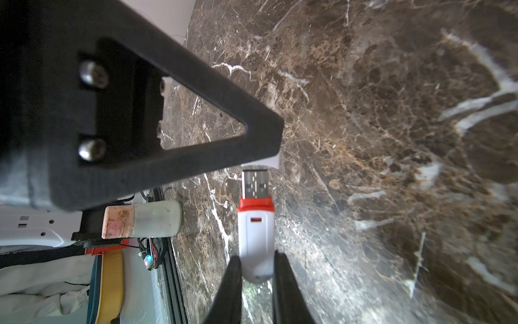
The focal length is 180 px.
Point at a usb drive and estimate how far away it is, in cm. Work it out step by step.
Position in the image: (256, 209)
Edges: (256, 169), (256, 283)
Size in the image = 283 − 169 = 114 px
Real size ≈ 5.4 cm
Depth = focal length × real size / size in the image = 180 × 5.4 / 114 = 8.5 cm
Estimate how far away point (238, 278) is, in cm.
7.6
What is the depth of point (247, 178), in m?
0.088
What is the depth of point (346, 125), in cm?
13.9
